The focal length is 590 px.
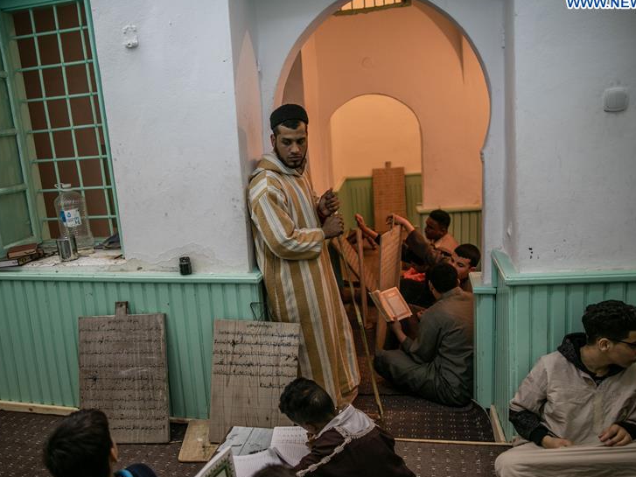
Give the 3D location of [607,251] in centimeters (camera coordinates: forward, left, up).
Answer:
(324, -157, -7)

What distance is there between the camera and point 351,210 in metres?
10.8

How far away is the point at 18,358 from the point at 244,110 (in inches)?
96.3

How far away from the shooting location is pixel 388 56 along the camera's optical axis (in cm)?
757

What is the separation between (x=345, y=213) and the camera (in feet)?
34.2

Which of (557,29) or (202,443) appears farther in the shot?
(202,443)

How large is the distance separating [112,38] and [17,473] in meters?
2.73

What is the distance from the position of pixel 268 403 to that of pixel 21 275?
1.94 metres

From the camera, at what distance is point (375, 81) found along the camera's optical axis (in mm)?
7700

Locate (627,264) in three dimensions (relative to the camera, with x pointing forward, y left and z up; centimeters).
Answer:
(324, -168, -14)

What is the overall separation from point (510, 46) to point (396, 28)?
447cm

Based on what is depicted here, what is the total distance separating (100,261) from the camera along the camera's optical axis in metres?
4.09

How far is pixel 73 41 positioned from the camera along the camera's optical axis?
5447 mm

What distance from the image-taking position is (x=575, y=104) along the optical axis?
3.12 meters

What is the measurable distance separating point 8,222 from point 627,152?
4081 mm

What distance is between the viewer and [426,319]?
4.31 meters

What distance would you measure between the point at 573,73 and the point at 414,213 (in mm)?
7440

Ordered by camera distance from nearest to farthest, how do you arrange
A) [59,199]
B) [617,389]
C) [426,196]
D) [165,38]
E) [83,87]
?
[617,389], [165,38], [59,199], [83,87], [426,196]

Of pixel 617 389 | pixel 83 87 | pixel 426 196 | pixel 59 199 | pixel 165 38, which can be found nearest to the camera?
pixel 617 389

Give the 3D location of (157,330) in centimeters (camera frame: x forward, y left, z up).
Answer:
(387, 105, -60)

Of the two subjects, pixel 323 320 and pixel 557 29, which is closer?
pixel 557 29

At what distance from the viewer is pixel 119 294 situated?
3948mm

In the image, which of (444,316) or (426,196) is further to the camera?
(426,196)
